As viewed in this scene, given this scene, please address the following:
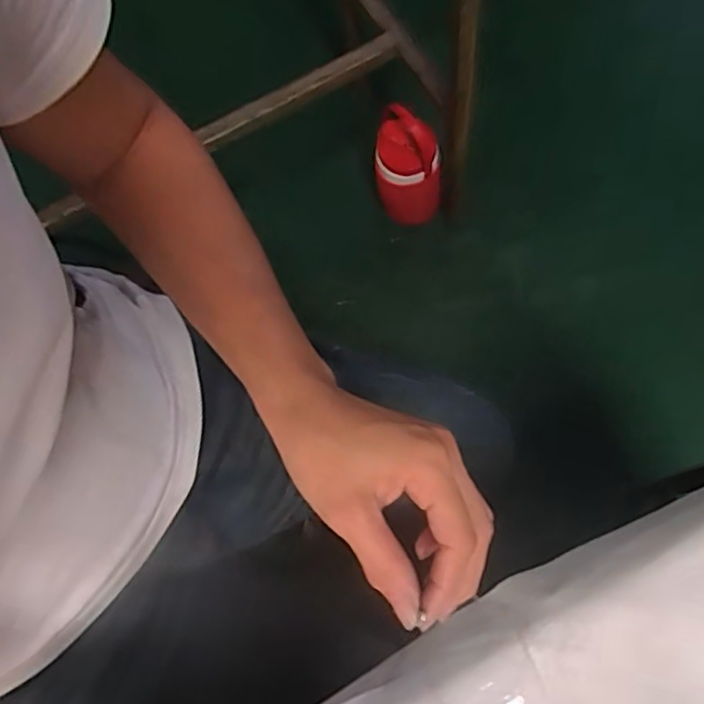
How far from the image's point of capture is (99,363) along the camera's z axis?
0.422 meters

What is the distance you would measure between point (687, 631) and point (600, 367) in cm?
92.5

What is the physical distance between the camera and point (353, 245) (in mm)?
1375

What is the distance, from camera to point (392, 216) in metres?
1.349

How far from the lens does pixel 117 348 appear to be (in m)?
0.438

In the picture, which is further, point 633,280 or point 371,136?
point 371,136

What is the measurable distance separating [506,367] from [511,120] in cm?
81.3

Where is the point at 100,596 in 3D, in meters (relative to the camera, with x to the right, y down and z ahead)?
(-0.155, 0.152, 0.406)

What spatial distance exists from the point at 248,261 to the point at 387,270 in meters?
1.017

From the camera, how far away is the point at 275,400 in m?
0.302

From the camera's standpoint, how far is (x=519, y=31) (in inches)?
55.76

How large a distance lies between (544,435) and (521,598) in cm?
95.3

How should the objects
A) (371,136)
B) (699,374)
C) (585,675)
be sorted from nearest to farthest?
1. (585,675)
2. (699,374)
3. (371,136)

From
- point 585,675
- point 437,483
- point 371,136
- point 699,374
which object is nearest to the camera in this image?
point 437,483

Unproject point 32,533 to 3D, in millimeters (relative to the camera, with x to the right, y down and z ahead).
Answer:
(-174, 101, 366)

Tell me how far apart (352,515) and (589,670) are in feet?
0.639

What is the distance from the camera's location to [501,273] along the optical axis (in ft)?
4.221

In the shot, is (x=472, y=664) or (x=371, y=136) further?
(x=371, y=136)

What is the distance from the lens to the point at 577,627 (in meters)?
0.356

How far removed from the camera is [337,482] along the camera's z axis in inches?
10.92

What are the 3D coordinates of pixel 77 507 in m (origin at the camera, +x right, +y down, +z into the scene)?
(-0.158, 0.091, 0.385)

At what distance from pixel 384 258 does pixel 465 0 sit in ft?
2.014

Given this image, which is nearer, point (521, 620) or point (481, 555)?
point (481, 555)
